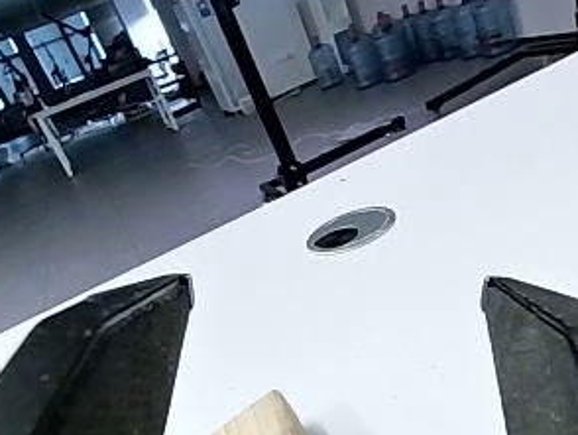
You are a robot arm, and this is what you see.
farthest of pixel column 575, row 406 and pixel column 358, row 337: pixel column 358, row 337
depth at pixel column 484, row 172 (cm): 37.3
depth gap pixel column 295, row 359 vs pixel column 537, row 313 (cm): 18.8
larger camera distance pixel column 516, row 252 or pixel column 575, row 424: pixel column 516, row 252
